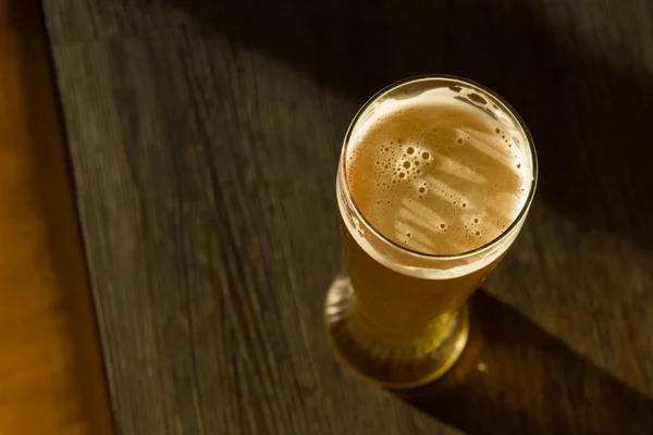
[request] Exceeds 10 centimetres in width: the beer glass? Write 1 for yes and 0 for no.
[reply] 0
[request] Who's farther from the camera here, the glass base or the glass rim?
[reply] the glass base
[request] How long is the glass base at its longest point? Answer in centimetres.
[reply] 6.6 centimetres
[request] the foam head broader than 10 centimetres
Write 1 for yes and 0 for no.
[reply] 0
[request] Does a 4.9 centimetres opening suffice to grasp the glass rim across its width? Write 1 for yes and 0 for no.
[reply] 0
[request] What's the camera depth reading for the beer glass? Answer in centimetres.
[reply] 46.3 centimetres
